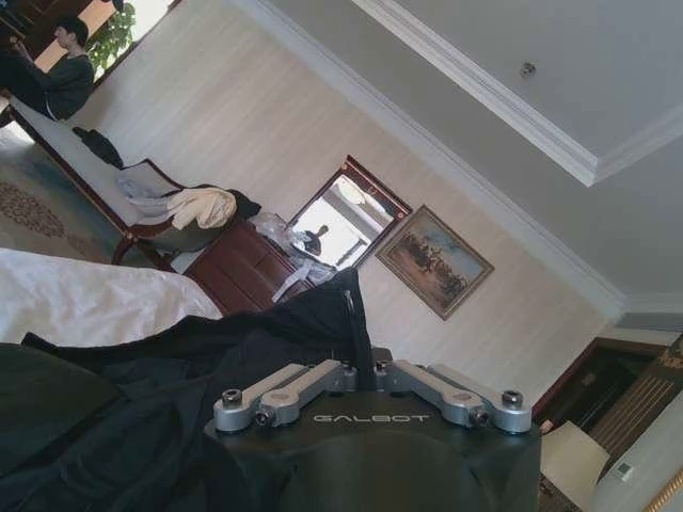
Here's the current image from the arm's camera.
1. Depth to the point at <473, 246>, please. In feet, please. Number only.
11.7
2. Can you tell how far the point at <478, 182> is from the camera? In feet, please. Number only.
11.9
3. Can you tell how far the point at <531, 353> is from the camera? In feet, please. Number only.
11.3
4. Find which of the point at <43, 214> and the point at <652, 134> lies farther from the camera.
point at <43, 214>
5. So how far is the point at <652, 134> from the point at <288, 290>? In feet, please. Number only.
7.8
